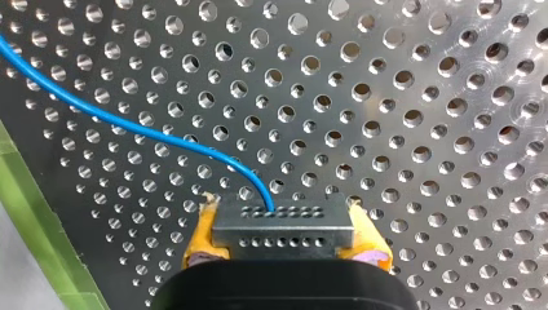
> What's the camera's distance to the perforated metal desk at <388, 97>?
19.1 centimeters.
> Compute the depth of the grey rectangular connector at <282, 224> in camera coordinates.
11.1 centimeters.
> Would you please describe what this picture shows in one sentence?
A gripper with yellow-orange fingertips is around a grey rectangular block with small holes and a blue cable attached, in front of a perforated metal surface with a green strip along the lower left.
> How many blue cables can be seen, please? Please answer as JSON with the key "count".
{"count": 1}
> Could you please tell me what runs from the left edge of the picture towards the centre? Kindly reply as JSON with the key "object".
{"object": "blue cable"}
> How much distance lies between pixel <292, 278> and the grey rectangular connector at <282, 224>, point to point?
2.9 centimeters.
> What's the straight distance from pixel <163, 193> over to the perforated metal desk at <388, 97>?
14.6 centimeters.
